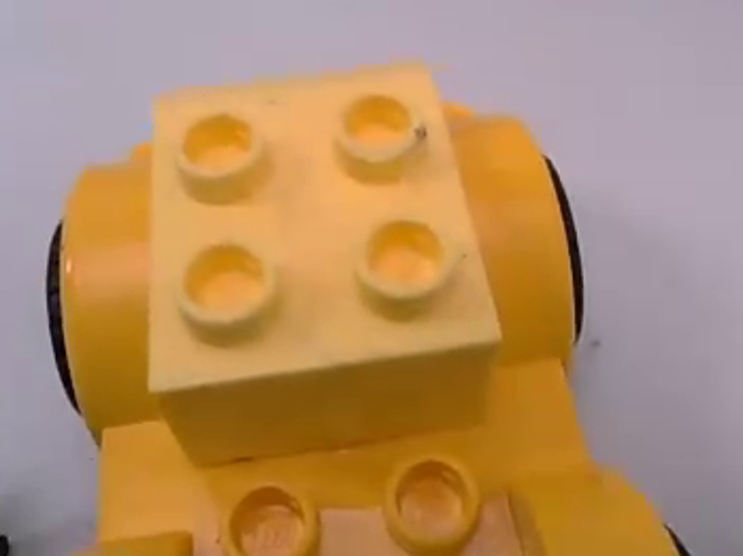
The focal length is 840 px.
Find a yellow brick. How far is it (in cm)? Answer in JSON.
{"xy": [320, 303], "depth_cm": 7.9}
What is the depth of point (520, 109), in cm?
14.4
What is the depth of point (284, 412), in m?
0.080
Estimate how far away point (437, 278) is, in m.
0.078
